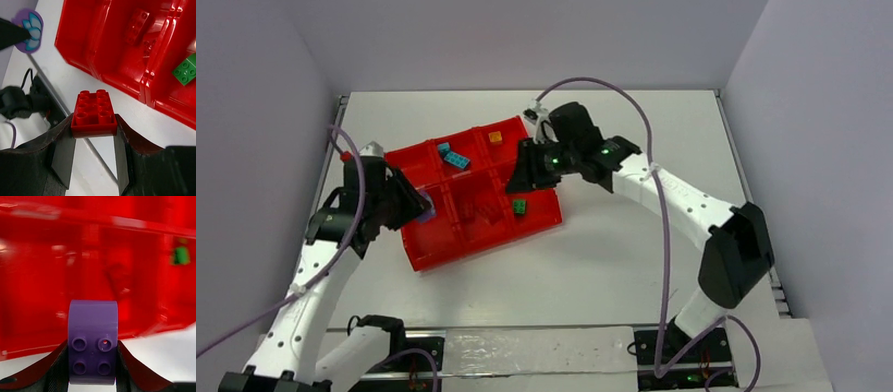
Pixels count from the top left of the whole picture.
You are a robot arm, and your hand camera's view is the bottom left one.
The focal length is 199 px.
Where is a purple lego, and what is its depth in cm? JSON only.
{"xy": [93, 343], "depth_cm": 12.0}
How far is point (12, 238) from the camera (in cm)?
25.3
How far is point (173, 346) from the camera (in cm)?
42.9
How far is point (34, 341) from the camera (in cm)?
25.8
